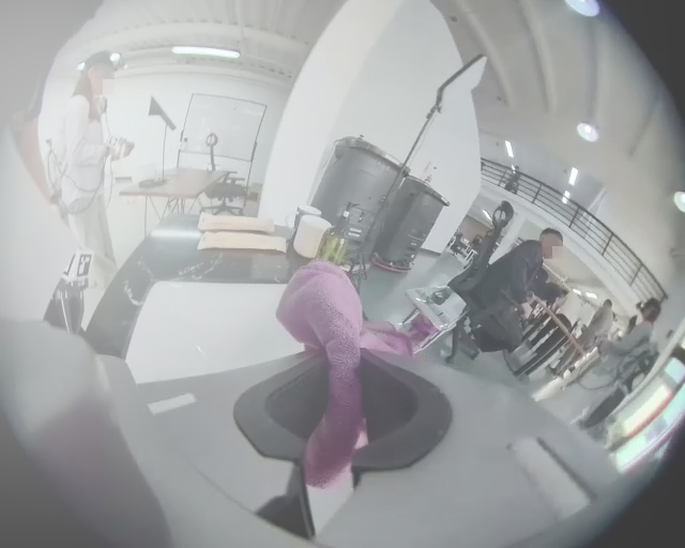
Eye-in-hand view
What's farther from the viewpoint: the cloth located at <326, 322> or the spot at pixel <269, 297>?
spot at pixel <269, 297>
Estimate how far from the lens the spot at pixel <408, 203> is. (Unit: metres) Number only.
1.53
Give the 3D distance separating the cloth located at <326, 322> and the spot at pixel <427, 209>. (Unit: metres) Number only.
1.87
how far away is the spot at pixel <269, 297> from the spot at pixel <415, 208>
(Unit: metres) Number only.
1.66
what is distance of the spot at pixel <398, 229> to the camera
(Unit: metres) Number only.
1.66
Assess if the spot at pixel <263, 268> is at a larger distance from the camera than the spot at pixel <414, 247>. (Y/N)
N.
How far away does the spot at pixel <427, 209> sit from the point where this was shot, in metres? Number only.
1.57
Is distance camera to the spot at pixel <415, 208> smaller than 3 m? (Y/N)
Y.
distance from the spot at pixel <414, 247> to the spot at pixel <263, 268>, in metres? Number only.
1.87
